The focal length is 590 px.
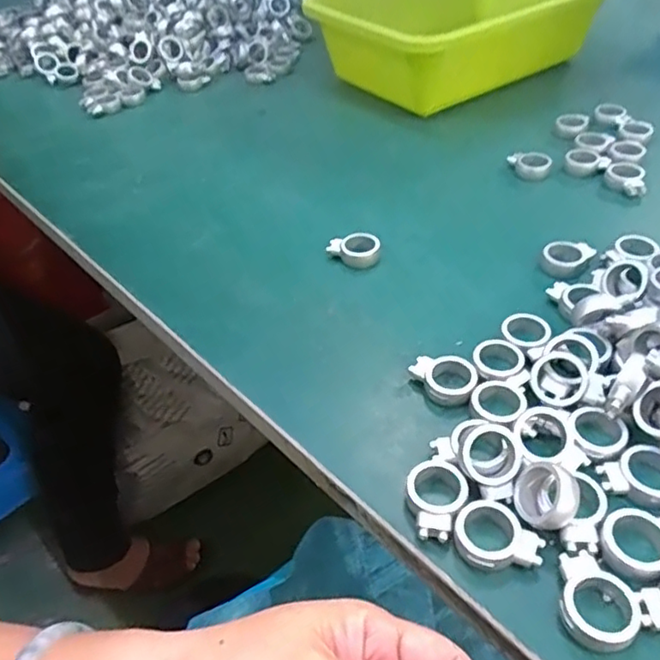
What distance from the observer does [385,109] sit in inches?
20.84

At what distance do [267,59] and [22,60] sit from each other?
28.4 centimetres

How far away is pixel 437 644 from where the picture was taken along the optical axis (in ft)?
0.69

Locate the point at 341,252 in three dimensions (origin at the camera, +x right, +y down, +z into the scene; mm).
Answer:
(7, -50, 382)

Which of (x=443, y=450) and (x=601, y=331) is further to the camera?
(x=601, y=331)

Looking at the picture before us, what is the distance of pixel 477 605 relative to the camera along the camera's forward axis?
0.737ft

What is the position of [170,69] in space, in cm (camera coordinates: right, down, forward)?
(-16.9, -27.5, 62.6)

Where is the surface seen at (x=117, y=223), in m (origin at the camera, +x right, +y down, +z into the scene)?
(-0.157, -0.079, 0.438)

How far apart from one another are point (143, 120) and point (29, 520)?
74.7cm

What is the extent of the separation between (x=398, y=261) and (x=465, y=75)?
0.23 metres

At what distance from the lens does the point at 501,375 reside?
0.29 metres

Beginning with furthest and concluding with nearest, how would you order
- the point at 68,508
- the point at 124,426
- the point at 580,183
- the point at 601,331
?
the point at 68,508, the point at 124,426, the point at 580,183, the point at 601,331

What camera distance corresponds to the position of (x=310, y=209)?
43.4 centimetres

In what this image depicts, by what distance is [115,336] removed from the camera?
0.85 m

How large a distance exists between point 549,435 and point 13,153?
54.5cm

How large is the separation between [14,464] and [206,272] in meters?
0.73

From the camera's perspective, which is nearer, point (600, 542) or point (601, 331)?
point (600, 542)

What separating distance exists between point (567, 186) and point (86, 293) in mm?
780

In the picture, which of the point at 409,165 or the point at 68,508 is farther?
the point at 68,508

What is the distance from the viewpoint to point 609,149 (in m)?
0.45

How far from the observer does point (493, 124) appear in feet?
1.69

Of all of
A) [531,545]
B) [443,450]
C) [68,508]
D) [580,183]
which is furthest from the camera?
[68,508]

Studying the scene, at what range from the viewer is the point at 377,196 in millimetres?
445
